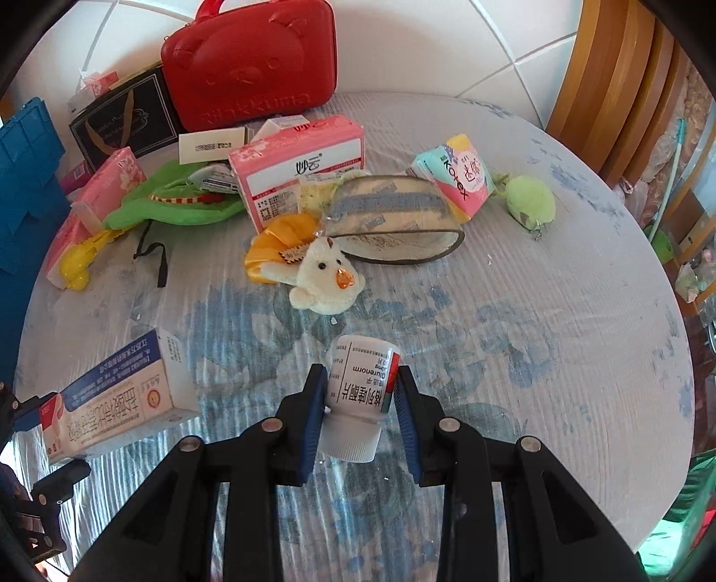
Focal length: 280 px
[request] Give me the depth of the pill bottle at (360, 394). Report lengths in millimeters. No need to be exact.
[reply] 101mm.
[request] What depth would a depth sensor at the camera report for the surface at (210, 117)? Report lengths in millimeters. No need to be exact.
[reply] 350mm.
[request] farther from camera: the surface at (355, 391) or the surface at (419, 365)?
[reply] The surface at (419, 365).
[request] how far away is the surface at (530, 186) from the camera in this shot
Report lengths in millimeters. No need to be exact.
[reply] 245mm.
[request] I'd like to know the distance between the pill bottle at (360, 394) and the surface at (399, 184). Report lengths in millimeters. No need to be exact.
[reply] 158mm.
